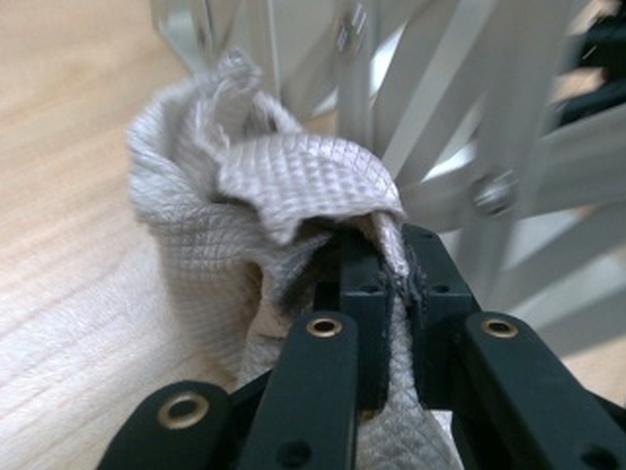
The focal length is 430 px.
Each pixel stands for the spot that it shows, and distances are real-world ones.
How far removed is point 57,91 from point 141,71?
0.036 metres

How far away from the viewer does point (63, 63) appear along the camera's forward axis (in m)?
0.196

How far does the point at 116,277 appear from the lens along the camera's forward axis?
155 mm

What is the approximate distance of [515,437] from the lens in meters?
0.051

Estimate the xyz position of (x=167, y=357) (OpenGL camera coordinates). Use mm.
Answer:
(-48, -41, -146)

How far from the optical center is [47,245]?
15.6 cm

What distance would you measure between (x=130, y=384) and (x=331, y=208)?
0.094 metres

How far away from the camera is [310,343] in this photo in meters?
0.068

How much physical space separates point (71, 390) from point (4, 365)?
0.021 m

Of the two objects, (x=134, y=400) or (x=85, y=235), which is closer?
(x=134, y=400)

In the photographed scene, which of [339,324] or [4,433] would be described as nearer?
[339,324]

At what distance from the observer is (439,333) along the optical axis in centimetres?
7.7

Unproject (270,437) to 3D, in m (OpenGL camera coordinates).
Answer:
(-0.005, -0.024, -0.051)

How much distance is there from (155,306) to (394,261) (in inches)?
3.84

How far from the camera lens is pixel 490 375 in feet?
0.194

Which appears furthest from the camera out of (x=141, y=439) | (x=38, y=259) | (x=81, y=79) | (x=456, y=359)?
(x=81, y=79)

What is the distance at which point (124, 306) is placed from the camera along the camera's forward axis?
151 millimetres
